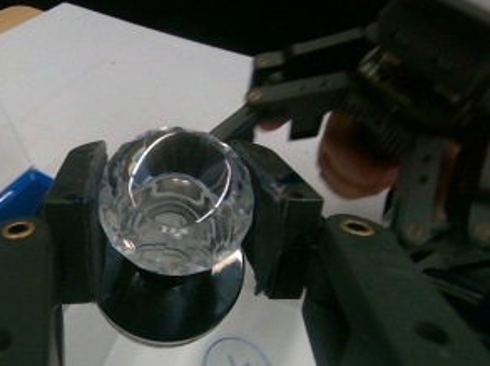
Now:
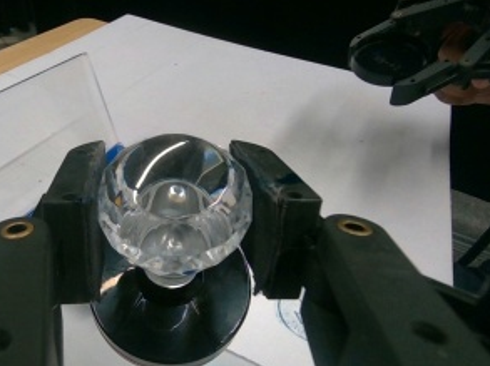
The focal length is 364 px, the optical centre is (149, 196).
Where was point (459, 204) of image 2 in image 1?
hidden
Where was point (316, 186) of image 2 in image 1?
hidden
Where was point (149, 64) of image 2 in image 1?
[84, 63]
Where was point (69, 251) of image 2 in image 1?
on the gripper
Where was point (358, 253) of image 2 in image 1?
on the gripper
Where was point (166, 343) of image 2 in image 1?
moved
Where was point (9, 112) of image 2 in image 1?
out of view
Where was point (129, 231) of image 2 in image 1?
moved
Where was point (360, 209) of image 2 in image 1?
hidden
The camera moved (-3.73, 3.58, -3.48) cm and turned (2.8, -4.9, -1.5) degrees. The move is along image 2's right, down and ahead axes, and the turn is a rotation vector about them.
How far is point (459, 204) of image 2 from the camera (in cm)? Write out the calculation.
In image 1: hidden, so can't triangulate
Estimated depth ≈ 128.7 cm
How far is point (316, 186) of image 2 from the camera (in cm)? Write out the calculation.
In image 1: hidden, so can't triangulate
Estimated depth ≈ 32.7 cm
